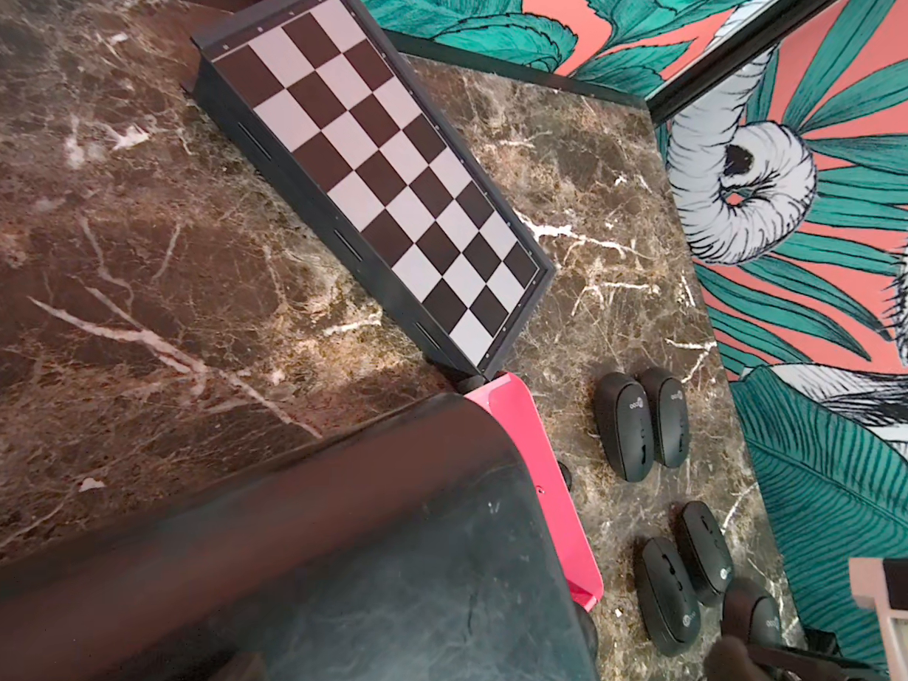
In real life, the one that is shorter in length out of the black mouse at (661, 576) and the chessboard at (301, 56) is the black mouse.
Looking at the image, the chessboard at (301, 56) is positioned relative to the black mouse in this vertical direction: up.
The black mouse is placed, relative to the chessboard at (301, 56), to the right in this shot.
